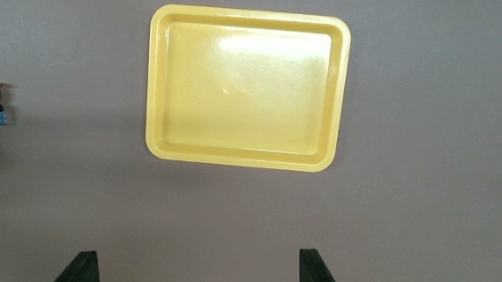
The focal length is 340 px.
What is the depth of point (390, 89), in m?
0.593
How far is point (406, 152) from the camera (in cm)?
60.9
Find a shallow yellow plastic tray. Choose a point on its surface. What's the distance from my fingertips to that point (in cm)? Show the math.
Where the fingertips would meet: at (199, 256), depth ≈ 16.4 cm
Shallow yellow plastic tray: at (246, 88), depth ≈ 60.7 cm
Forward = object depth - fingertip depth = 60.7 - 16.4 = 44.3 cm
Right of the fingertips ≈ 5.5 cm
Down from the fingertips ≈ -13.7 cm
Distance = √(forward² + right² + down²) = √(44.3² + 5.5² + (-13.7)²) = 46.7 cm
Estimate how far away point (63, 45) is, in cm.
60.9
